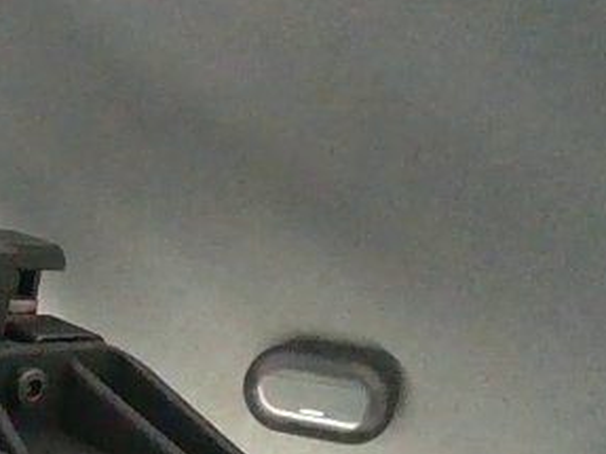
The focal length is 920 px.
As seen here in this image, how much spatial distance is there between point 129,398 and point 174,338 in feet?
0.906

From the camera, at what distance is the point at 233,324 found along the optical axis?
17.21 inches

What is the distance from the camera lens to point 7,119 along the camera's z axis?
469 millimetres

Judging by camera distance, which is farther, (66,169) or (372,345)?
(66,169)

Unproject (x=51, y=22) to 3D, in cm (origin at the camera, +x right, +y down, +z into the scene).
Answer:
(-13.2, -10.8, 47.2)

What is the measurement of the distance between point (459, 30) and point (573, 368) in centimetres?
15.9

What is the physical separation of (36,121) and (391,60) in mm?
181

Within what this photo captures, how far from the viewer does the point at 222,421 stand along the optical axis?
0.432m

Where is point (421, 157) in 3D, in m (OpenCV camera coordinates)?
(0.052, -0.031, 0.434)

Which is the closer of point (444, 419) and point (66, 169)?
point (444, 419)

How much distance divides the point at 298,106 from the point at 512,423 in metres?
0.174

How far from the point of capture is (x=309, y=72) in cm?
44.7

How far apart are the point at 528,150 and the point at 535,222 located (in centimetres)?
3.2

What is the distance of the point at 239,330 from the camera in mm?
436

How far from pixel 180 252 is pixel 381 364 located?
10.9cm

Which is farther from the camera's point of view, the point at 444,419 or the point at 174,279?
the point at 174,279

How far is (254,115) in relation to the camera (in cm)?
44.9

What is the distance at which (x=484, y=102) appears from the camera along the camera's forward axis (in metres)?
0.433

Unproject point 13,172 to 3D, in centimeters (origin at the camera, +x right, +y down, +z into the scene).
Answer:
(-15.1, -2.9, 46.5)

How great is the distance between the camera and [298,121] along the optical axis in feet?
1.460

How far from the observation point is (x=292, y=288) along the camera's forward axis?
43.5 centimetres
